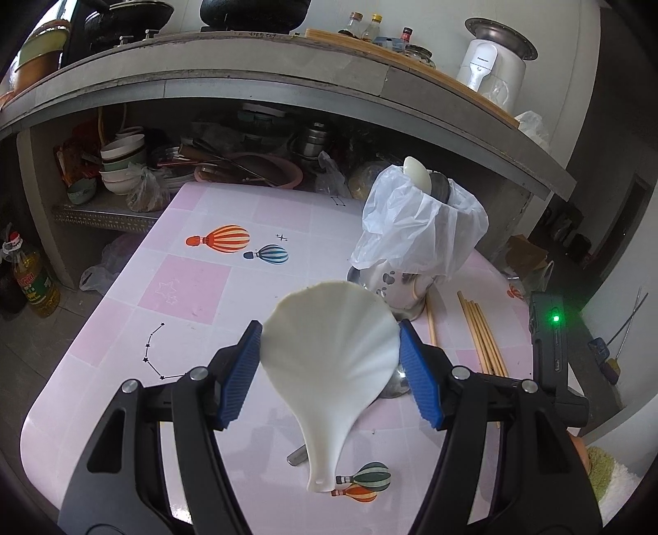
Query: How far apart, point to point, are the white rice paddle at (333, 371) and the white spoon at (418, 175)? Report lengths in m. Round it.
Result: 0.22 metres
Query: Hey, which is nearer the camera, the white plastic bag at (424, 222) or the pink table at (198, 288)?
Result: the white plastic bag
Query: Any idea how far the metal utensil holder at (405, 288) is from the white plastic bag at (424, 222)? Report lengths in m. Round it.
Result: 0.10 metres
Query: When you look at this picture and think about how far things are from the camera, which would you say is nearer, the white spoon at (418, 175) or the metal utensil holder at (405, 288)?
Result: the white spoon
